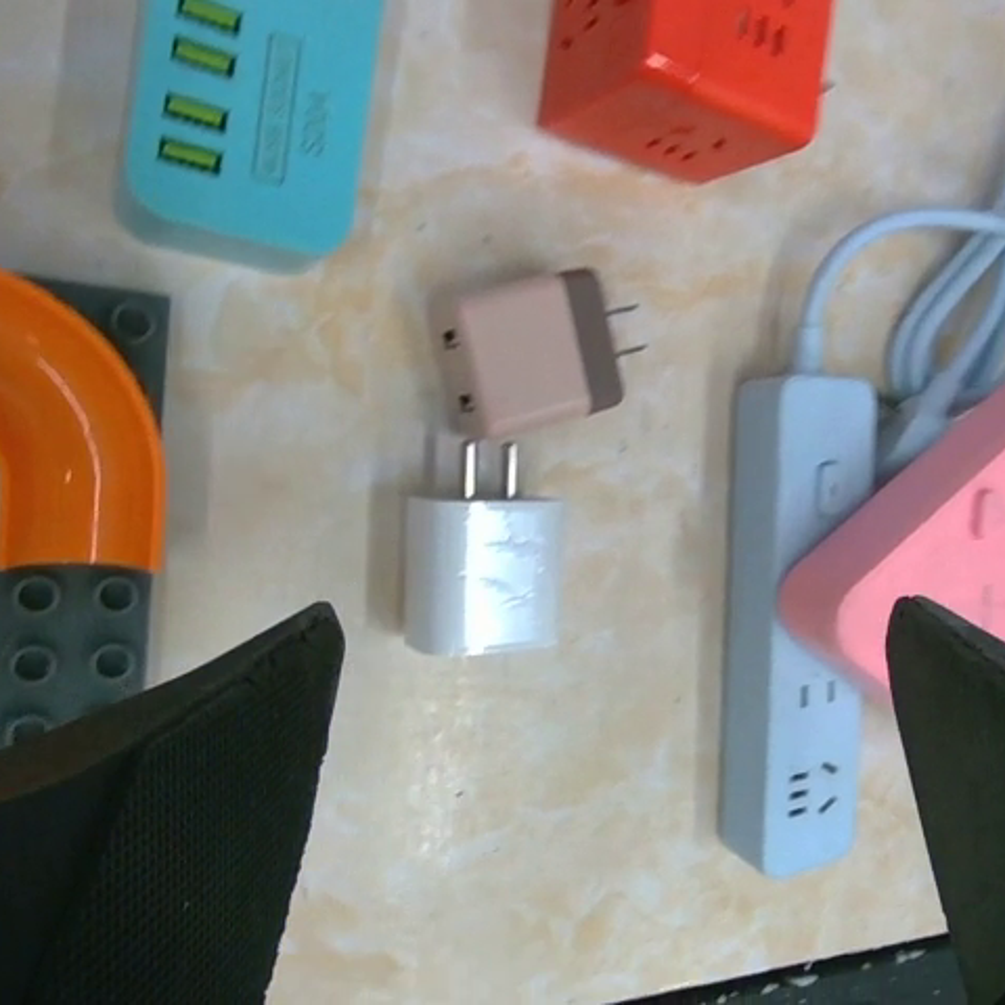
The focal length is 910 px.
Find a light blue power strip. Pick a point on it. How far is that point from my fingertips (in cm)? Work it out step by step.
Where the fingertips would meet: pixel (620, 620), depth ≈ 14.9 cm
Light blue power strip: pixel (256, 68), depth ≈ 20.1 cm
Ahead = object depth - fingertip depth = 20.1 - 14.9 = 5.2 cm
Right of the fingertips ≈ -8.1 cm
Down from the fingertips ≈ -11.7 cm
Straight-line distance = sqrt(ahead^2 + right^2 + down^2) = sqrt(5.2^2 + (-8.1)^2 + (-11.7)^2) = 15.2 cm
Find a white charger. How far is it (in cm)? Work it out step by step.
Pixel: (484, 539)
Edges: (407, 548), (560, 548)
Size in the image = 560 - 407 = 153 px
Actual size ≈ 4.2 cm
Distance from the camera = focal length * actual size / size in the image = 910 * 4.2 / 153 = 25.0 cm
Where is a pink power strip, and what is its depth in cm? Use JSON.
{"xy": [972, 534], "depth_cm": 29.3}
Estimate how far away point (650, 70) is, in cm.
22.3
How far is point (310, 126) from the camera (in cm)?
20.8
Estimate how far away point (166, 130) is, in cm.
19.3
